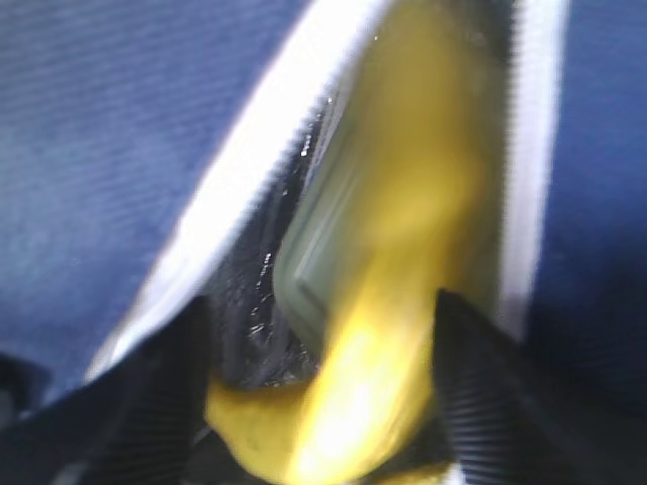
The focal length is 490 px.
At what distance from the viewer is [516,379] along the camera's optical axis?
81 millimetres

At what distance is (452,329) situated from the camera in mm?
105

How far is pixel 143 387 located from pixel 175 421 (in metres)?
0.019

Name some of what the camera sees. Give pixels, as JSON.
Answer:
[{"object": "banana", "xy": [404, 304]}, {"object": "lunch box", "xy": [314, 263]}]

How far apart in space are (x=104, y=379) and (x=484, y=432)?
67 millimetres

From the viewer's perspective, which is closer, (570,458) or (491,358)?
(570,458)

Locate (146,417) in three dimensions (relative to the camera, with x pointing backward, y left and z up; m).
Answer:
(-0.080, 0.029, -0.031)

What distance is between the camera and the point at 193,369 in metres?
0.104

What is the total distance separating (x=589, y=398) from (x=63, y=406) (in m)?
0.079

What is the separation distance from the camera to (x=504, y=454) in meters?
0.080

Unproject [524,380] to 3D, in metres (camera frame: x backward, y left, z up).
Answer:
(-0.081, -0.032, -0.025)

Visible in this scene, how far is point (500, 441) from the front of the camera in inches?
3.23

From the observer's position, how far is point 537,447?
0.069 meters

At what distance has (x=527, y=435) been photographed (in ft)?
0.235

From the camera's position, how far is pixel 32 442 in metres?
0.065

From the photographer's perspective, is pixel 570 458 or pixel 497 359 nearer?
pixel 570 458
